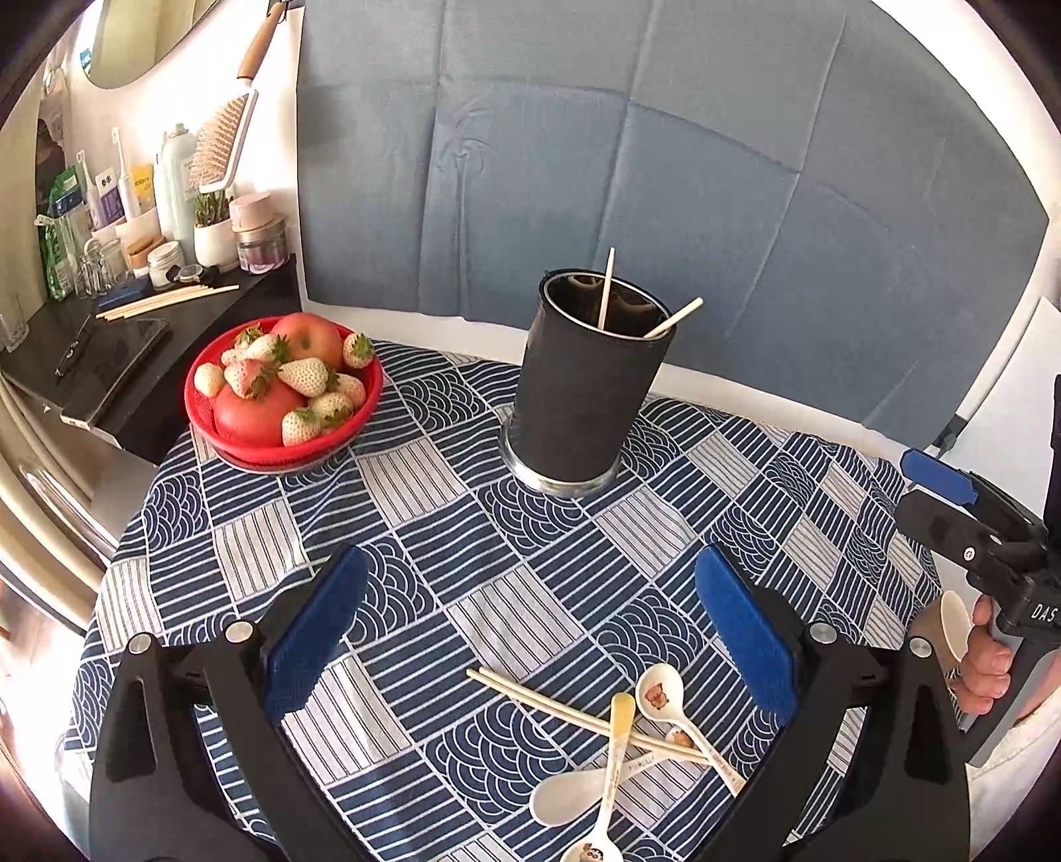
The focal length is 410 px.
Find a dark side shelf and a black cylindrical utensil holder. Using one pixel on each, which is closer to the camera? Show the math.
Dark side shelf: at (186, 323), depth ≈ 32.9 cm
Black cylindrical utensil holder: at (584, 392), depth ≈ 28.2 cm
Depths: 28.2 < 32.9
Answer: black cylindrical utensil holder
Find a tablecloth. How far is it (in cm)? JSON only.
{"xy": [498, 564], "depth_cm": 29.8}
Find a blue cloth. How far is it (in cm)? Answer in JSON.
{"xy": [664, 166], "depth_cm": 33.9}
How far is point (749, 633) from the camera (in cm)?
7.5
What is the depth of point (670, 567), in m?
0.319
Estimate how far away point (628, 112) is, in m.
0.304
